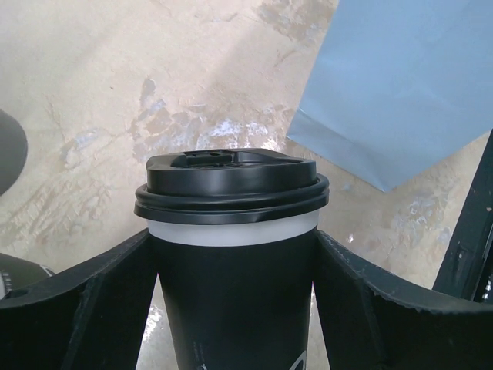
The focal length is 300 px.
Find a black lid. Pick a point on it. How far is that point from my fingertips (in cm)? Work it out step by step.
Where the fingertips would meet: at (234, 237), depth: about 14.8 cm
Black lid: at (221, 186), depth: about 10.3 cm
Ahead = object depth - fingertip depth = 10.3 - 14.8 = -4.5 cm
Right of the fingertips: about -0.2 cm
Down from the fingertips: about -2.5 cm
Total distance = sqrt(ahead^2 + right^2 + down^2) = sqrt((-4.5)^2 + (-0.2)^2 + (-2.5)^2) = 5.2 cm
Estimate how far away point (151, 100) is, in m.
0.303
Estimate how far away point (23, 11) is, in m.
0.325
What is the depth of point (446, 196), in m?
0.295
